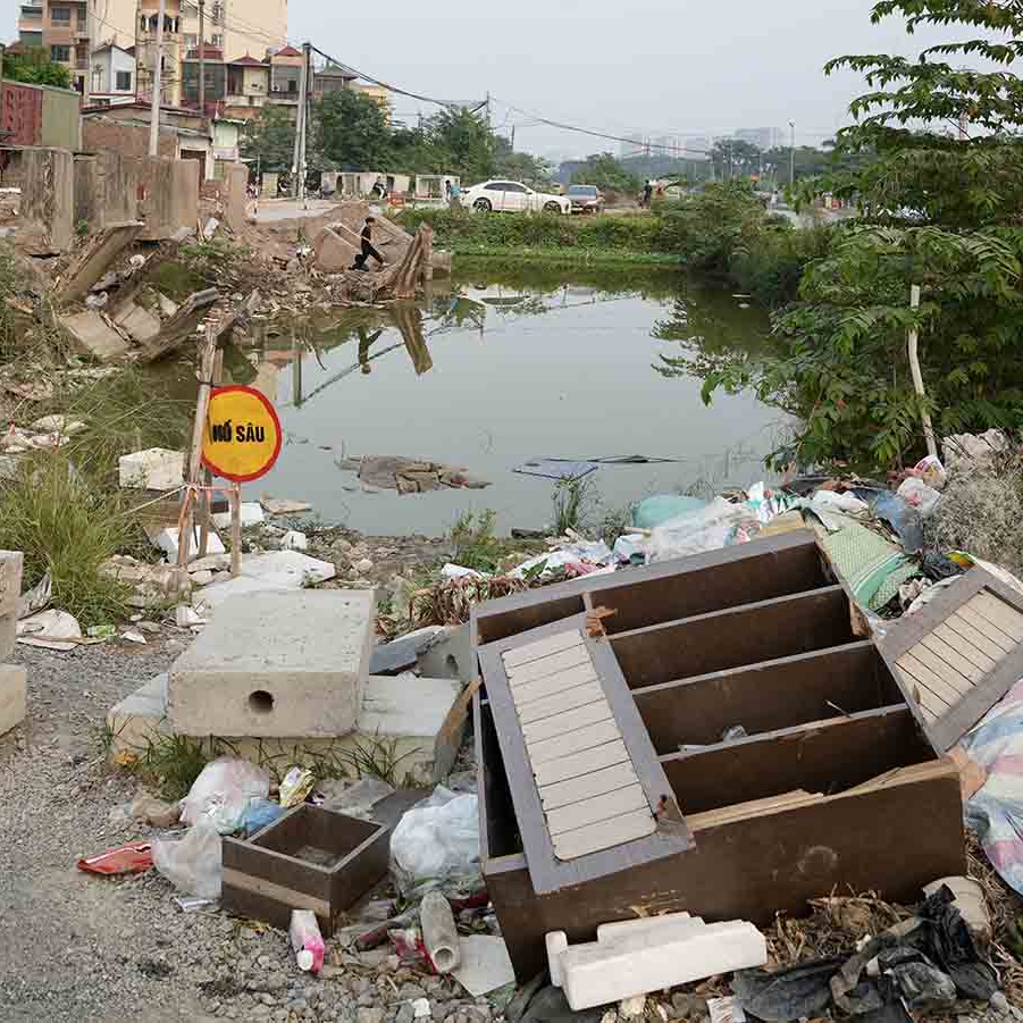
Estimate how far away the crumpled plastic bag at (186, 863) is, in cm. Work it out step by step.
Edge pixels: (199, 825), (199, 899)
True span ≈ 23.6 cm
Apparent span = 899 − 825 = 74 px
Focal length ≈ 1410 px
Depth = focal length × true span / apparent span = 1410 × 23.6 / 74 = 449.7 cm
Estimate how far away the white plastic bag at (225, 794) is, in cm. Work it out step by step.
Edge pixels: (184, 797), (268, 796)
True span ≈ 29.3 cm
Apparent span = √((268 − 184)² + (797 − 796)²) = 84 px
Depth = focal length × true span / apparent span = 1410 × 29.3 / 84 = 491.8 cm
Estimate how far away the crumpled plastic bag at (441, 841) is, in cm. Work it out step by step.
Edge pixels: (445, 787), (445, 894)
True span ≈ 33.2 cm
Apparent span = 894 − 787 = 107 px
Depth = focal length × true span / apparent span = 1410 × 33.2 / 107 = 437.5 cm
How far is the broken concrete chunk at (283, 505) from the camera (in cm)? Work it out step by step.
Edge pixels: (263, 506), (311, 507)
True span ≈ 37.1 cm
Apparent span = √((311 − 263)² + (507 − 506)²) = 48 px
Depth = focal length × true span / apparent span = 1410 × 37.1 / 48 = 1089.8 cm
